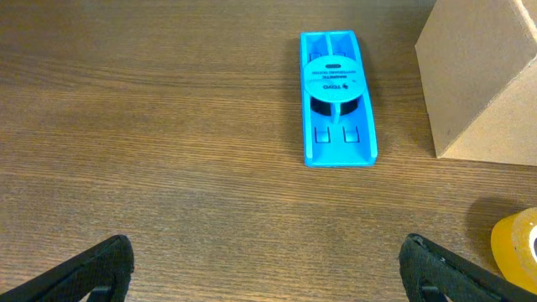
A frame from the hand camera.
Input: How should I move — left/right, up/down — so the gripper aims at the box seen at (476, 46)? Answer in cm. Return JSON. Positive means left and up.
Output: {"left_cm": -13, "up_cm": 6}
Input: How deep is the box relative to the fingertips, in the gripper's pointing direction? Answer in cm. Return JSON.
Output: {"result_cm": 11}
